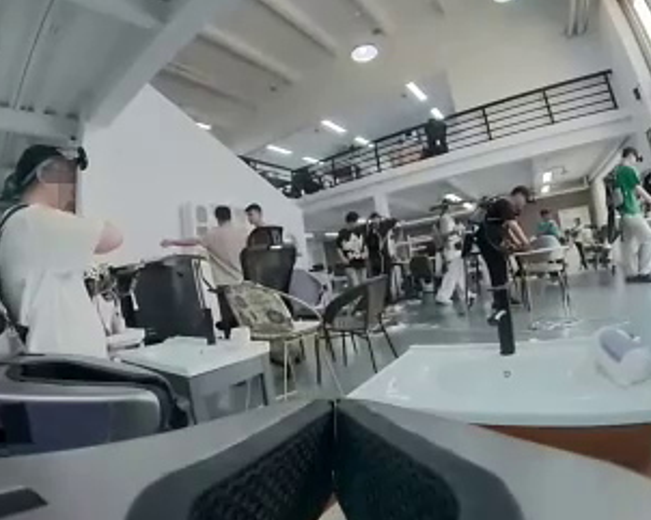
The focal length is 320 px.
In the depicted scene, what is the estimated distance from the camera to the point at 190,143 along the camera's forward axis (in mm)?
4406

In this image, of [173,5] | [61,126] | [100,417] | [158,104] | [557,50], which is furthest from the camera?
[557,50]

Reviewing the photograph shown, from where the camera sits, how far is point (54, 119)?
2.619 m

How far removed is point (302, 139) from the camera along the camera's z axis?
8.518m

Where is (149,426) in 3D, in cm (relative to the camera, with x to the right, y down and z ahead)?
(-8.3, 7.9, 13.7)

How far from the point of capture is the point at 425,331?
3.278m

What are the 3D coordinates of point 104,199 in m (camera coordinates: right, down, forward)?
(-2.164, -0.568, 2.828)

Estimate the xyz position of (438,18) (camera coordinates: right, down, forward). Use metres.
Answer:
(2.412, -5.167, 5.754)

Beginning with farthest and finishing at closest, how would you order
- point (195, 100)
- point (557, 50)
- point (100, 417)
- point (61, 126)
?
1. point (195, 100)
2. point (557, 50)
3. point (61, 126)
4. point (100, 417)

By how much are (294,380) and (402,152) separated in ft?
20.690

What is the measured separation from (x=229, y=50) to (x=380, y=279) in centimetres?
675.9

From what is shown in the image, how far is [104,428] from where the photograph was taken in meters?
0.123

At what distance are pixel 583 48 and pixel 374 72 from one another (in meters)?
4.509

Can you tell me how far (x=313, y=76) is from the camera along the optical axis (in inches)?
300.37

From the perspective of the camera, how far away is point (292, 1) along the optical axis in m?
5.224

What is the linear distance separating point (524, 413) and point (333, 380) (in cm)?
181.1

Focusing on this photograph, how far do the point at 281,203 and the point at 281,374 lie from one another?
4.169 m

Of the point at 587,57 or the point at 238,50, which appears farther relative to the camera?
the point at 238,50

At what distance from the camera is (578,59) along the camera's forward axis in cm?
448.3

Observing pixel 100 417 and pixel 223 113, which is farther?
pixel 223 113

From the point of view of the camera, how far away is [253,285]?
152.0 centimetres

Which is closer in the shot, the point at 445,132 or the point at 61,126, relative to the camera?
the point at 61,126

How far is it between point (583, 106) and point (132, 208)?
7220 mm
